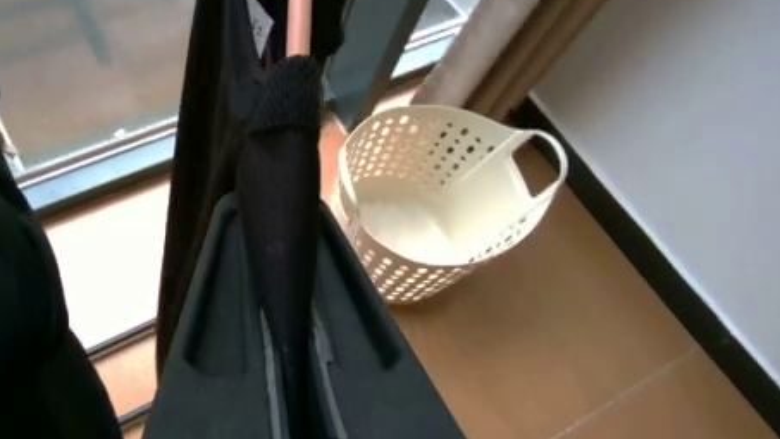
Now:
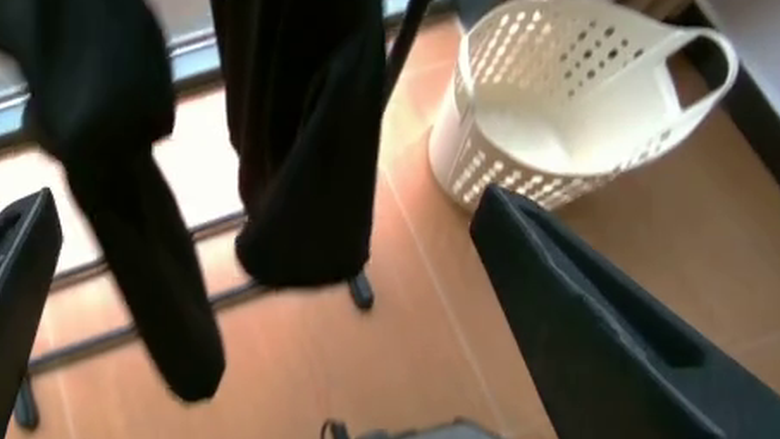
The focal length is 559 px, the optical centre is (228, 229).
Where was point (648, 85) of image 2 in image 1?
[503, 175]
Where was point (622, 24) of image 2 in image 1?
[473, 125]
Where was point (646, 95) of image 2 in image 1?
[503, 184]
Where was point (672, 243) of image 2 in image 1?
[547, 309]
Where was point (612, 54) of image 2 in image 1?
[469, 149]
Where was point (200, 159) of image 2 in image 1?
[105, 271]
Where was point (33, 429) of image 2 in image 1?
out of view
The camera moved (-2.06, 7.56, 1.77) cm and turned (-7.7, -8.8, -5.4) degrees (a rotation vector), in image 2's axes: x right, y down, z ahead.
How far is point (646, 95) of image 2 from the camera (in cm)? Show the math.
In image 1: (503, 184)
Lens distortion: small
Without the rotation = (503, 184) rotated by (7.7, 8.8, 5.4) degrees = (633, 133)
Shift in y = 133 − 95 = 38 px
Pixels from centre = 133 − 229 = -96 px
Depth = (focal length × move down − pixels from centre × move ahead) / shift = (559 × 7.56 − (-96) × 1.77) / 38 = (4226.04 − (-169.92)) / 38 = 4395.96 / 38 = 115.7 cm
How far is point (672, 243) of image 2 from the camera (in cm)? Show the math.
In image 1: (547, 309)
Lens distortion: too large to triangulate
Depth ≈ 125.6 cm
